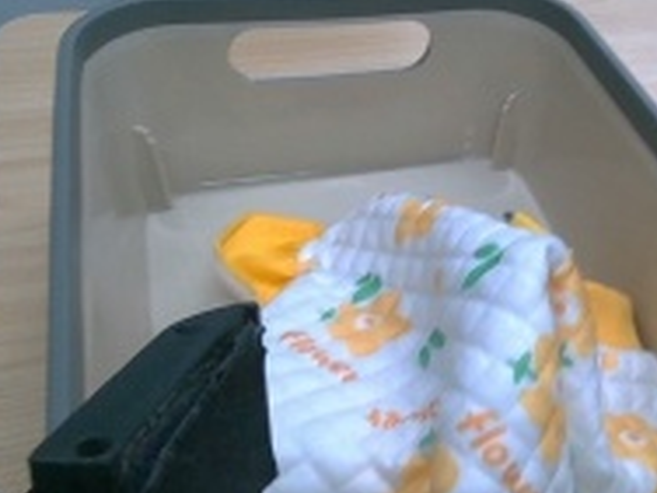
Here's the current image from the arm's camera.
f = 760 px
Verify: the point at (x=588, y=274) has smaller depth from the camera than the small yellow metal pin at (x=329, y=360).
I can't find the small yellow metal pin in this picture.
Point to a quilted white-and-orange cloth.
(x=452, y=424)
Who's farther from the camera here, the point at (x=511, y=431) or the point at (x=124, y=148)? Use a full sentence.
Given the point at (x=511, y=431) and the point at (x=124, y=148), the farther one from the lens is the point at (x=124, y=148).
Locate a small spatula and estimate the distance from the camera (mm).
The camera can't see the small spatula from here.
